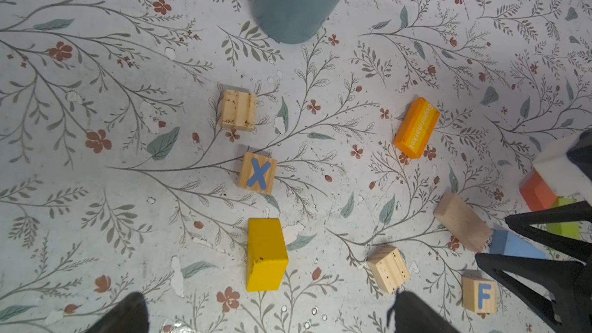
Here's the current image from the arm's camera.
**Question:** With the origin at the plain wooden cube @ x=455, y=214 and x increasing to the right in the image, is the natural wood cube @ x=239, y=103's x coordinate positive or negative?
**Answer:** negative

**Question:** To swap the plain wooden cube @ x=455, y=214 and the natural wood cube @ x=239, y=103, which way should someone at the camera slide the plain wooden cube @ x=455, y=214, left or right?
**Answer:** left

